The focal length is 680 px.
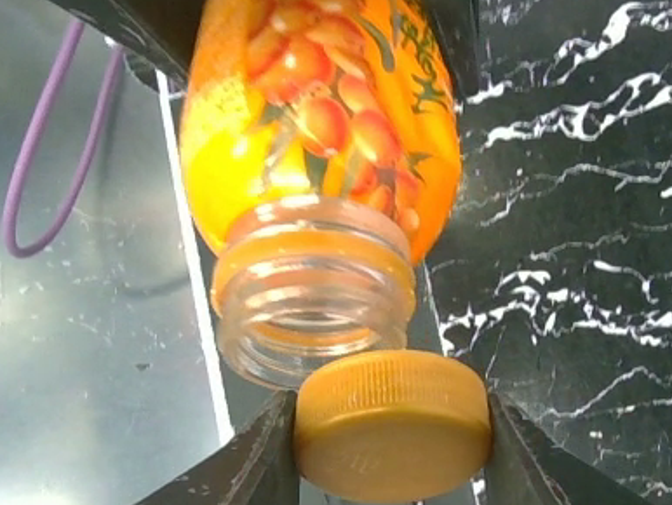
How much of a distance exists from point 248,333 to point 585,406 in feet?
1.263

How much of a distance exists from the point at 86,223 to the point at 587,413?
1.312 feet

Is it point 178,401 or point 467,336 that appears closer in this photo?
point 467,336

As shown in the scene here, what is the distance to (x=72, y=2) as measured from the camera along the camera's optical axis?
0.526 ft

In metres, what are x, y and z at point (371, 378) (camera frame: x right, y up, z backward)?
(0.006, -0.022, -0.118)

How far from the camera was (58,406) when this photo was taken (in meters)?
0.527

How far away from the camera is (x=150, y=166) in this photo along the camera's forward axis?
1.788 feet

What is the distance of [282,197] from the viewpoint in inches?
5.23

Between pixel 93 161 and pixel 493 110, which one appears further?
pixel 93 161

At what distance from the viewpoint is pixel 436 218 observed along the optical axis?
14.7 cm

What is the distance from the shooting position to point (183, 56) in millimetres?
182

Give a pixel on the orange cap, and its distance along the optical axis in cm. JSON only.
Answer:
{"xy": [392, 424], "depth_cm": 11.7}

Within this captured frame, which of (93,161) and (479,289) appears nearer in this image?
(479,289)

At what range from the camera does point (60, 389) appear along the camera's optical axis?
0.529m

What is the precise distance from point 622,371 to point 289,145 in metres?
0.394

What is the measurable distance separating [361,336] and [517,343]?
36.6cm

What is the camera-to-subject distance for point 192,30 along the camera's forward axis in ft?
0.614

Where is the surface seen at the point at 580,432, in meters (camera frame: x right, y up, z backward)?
(0.169, -0.125, -0.451)
